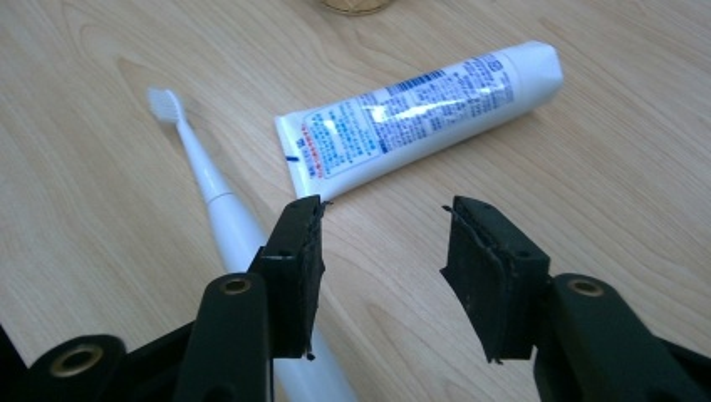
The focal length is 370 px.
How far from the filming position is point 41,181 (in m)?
0.203

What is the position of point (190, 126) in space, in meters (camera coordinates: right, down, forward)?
(-0.093, -0.043, 0.205)

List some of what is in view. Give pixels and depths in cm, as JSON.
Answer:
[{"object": "toothbrush", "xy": [220, 208], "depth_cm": 17.9}, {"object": "tube", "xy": [415, 114], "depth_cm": 18.8}]

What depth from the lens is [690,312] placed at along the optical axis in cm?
18.2

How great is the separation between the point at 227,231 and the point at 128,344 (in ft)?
0.236

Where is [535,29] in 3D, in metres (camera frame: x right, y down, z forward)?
(0.126, -0.120, 0.250)

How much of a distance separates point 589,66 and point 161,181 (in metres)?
0.278

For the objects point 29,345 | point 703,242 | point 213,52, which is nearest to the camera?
point 29,345

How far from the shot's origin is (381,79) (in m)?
0.233

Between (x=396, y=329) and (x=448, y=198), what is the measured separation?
76 mm

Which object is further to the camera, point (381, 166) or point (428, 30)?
point (428, 30)

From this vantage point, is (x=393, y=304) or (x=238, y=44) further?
(x=238, y=44)

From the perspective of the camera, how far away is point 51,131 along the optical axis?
215mm

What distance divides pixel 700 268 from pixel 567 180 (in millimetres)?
78

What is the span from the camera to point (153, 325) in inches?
6.96

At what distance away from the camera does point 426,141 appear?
0.624ft

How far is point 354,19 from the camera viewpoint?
0.251 metres

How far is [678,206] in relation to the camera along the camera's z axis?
0.203m
